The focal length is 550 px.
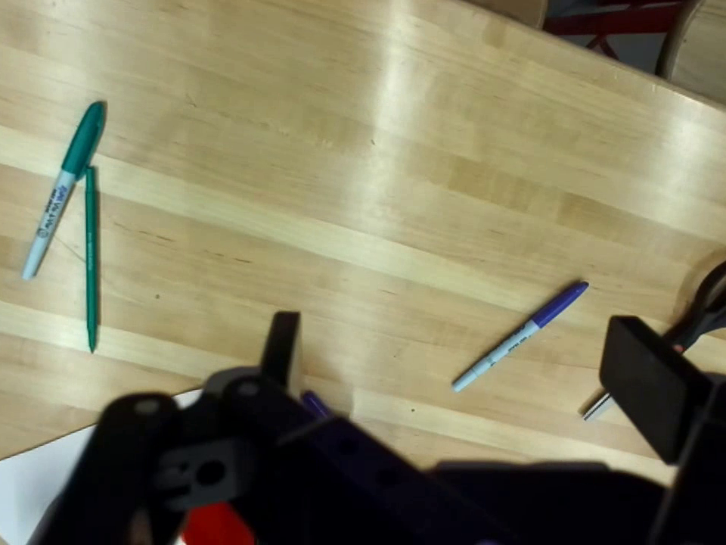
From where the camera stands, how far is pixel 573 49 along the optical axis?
1.320 ft

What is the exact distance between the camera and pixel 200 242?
0.42 m

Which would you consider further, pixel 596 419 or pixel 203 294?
pixel 596 419

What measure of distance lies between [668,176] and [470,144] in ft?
0.54

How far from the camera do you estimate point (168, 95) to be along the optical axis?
0.38m

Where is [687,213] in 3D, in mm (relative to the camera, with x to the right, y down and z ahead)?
(263, -48, 456)

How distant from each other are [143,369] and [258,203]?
0.17 meters

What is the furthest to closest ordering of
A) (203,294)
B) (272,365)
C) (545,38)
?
(203,294), (545,38), (272,365)

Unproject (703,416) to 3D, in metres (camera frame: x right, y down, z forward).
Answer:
(0.063, 0.027, 0.104)

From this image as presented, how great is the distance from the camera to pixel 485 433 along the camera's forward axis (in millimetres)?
508

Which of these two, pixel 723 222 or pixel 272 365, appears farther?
pixel 723 222

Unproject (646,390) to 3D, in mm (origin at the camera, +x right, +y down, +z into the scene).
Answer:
(71, 30, 140)

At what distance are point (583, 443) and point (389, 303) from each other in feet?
0.78

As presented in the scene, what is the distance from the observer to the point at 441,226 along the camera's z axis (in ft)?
1.44

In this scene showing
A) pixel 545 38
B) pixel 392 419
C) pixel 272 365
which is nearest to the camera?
pixel 272 365

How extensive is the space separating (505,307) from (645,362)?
330mm

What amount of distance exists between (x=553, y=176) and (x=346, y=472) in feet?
1.30

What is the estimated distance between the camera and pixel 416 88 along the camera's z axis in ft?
1.31

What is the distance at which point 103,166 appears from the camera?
15.54 inches

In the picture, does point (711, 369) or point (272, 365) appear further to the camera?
point (711, 369)

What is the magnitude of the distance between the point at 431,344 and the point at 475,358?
0.04m

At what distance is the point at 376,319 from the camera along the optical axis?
1.504 ft

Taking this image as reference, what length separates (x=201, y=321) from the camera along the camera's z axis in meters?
0.44
